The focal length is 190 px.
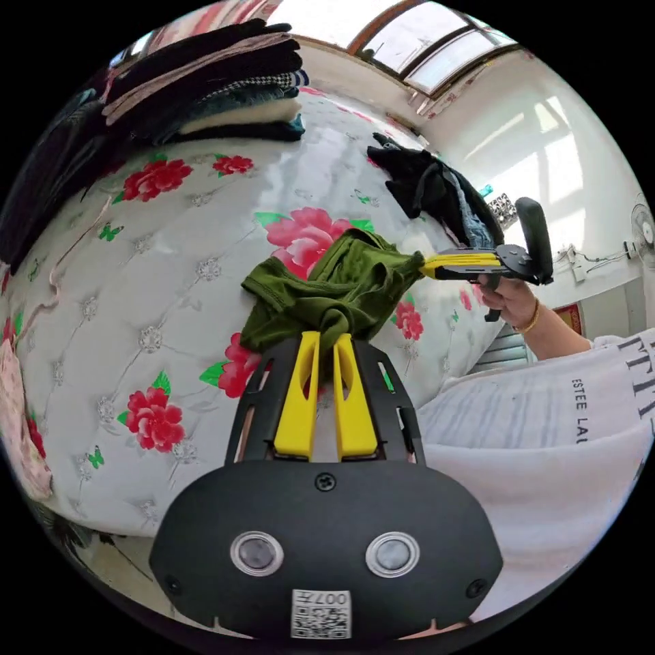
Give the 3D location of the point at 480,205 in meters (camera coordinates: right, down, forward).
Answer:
(0.748, -0.634, 0.643)

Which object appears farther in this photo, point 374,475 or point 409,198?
point 409,198

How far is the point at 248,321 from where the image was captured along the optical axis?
259 millimetres

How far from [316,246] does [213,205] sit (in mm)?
219

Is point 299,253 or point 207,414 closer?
point 207,414

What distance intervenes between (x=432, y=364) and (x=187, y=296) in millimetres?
507

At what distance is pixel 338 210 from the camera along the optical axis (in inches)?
15.72

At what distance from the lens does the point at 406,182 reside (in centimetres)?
54.1

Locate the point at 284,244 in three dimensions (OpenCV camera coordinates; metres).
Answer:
(-0.083, -0.158, 0.314)

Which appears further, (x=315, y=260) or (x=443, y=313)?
(x=443, y=313)

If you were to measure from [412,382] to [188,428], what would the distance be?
1.334 ft

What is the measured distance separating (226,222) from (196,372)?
258 millimetres

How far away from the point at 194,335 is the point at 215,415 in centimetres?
11.5

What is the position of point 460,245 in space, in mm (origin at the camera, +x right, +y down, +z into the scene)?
(591, -399, 695)

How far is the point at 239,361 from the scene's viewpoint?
24.9cm

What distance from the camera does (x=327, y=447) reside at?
0.27 metres

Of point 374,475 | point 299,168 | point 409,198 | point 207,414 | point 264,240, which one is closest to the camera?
point 374,475

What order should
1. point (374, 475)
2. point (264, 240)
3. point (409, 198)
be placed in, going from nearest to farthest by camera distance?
point (374, 475) → point (264, 240) → point (409, 198)

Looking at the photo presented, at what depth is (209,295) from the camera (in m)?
0.24

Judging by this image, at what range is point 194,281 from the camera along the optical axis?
9.39 inches

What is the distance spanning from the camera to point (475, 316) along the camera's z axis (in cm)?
61.2

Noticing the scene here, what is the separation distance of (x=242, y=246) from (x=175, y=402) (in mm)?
259

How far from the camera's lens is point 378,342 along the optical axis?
1.171 ft
